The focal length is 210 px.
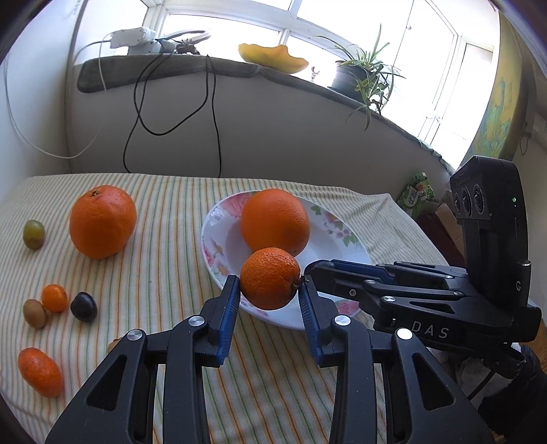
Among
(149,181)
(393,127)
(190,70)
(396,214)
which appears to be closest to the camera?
(149,181)

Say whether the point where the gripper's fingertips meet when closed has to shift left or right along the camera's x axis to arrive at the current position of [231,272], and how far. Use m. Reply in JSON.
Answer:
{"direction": "left", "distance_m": 0.031}

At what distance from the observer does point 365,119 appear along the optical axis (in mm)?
504

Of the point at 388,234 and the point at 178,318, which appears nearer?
the point at 178,318

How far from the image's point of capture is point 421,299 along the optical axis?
8.6 cm

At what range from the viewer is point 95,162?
0.363 meters

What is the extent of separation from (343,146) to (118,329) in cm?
63.3

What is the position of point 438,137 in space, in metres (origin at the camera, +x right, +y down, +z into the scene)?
(1.646, -0.863, 1.413)

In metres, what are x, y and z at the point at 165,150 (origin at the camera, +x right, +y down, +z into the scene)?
(-0.241, -0.175, 0.421)

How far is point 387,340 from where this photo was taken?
0.215 ft

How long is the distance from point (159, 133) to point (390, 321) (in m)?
0.500

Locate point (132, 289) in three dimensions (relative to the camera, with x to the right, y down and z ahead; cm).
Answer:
(-11.7, 5.3, 14.5)

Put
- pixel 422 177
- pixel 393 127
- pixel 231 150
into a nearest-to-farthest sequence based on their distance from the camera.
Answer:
pixel 231 150 < pixel 393 127 < pixel 422 177

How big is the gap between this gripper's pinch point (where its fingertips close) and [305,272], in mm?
38

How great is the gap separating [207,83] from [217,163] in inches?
8.02

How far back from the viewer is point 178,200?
0.808 ft

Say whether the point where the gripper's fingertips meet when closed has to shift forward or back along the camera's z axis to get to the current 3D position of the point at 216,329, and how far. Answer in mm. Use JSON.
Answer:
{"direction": "back", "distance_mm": 58}

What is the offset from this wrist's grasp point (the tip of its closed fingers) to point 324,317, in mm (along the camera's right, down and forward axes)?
(23, 3, -52)

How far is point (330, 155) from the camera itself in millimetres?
566

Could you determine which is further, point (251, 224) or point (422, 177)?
point (422, 177)

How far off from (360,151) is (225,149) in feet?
1.328

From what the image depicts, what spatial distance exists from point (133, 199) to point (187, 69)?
302 millimetres

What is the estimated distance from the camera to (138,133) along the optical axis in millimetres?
370

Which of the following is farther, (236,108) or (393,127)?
(393,127)

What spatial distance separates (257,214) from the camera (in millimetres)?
176

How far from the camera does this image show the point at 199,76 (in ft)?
1.097

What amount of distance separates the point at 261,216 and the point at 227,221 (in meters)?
0.050
